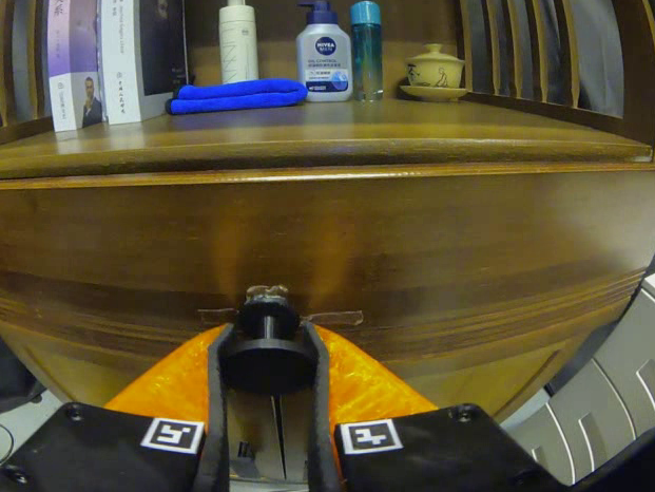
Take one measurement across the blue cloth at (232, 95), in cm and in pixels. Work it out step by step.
Real size ≈ 13.8 cm
Opposite edges: (168, 101), (306, 90)
Apparent size = √((306 − 168)² + (101 − 90)²) = 138 px
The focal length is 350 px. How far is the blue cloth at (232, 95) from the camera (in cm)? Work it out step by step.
Distance from the camera = focal length × real size ÷ apparent size = 350 × 13.8 ÷ 138 = 35.0 cm
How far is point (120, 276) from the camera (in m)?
0.16
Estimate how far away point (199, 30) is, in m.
0.44
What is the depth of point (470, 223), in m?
0.14
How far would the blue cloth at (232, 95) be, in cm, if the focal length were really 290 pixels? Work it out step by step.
Distance from the camera = focal length × real size ÷ apparent size = 290 × 13.8 ÷ 138 = 29.0 cm
